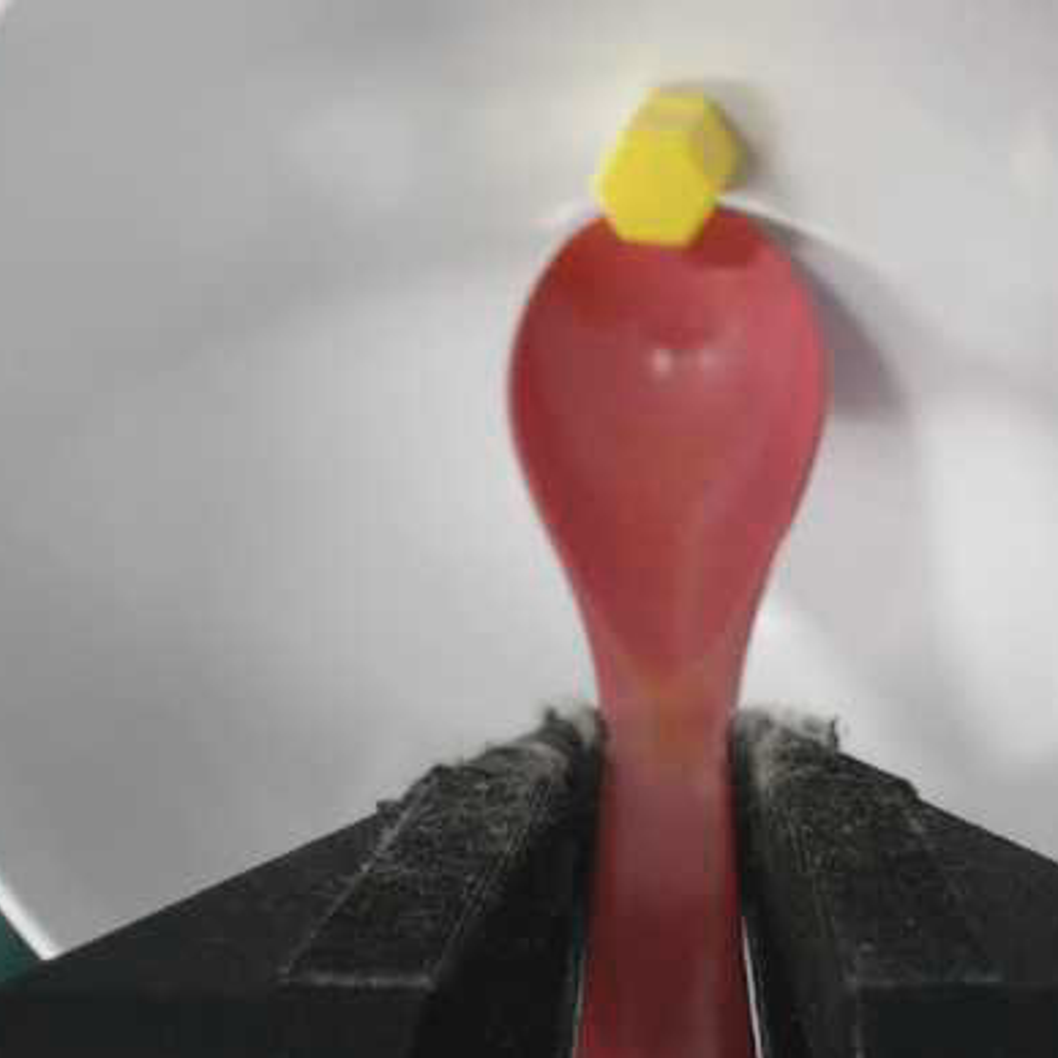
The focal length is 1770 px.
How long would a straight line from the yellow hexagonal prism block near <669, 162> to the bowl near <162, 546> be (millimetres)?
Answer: Approx. 81 millimetres.
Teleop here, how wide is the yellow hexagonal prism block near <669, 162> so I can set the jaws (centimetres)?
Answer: Approx. 1.4 centimetres.
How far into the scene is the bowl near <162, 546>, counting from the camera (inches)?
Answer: Approx. 8.9 inches.
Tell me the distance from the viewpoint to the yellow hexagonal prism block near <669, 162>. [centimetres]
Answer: Approx. 20.5 centimetres.
